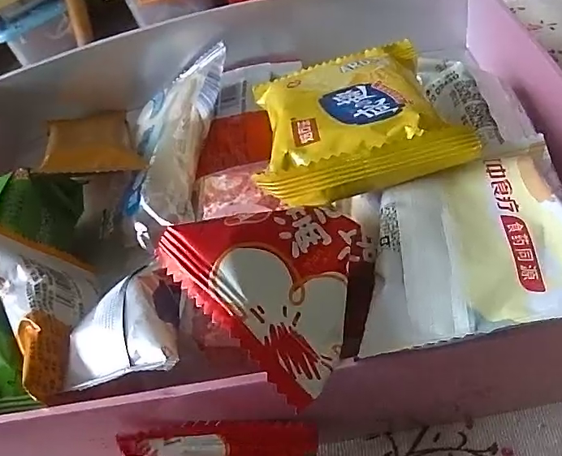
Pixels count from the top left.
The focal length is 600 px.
the surface at column 293, row 290 range from camera (centimetres)	13.5
camera range to the surface at column 499, row 5 (centimetres)	23.4
farther from lens, the surface at column 161, row 306 or the red packet at column 280, row 294	surface at column 161, row 306
pink box visible	yes
